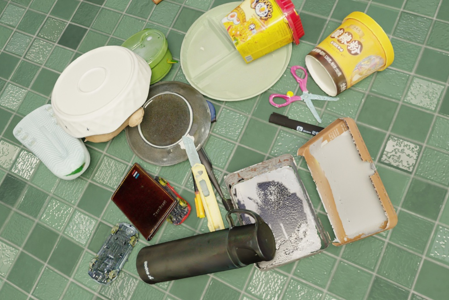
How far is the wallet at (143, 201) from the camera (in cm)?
77.6
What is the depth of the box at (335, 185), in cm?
67.7
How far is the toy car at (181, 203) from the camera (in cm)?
77.6
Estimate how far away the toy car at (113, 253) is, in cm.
76.9
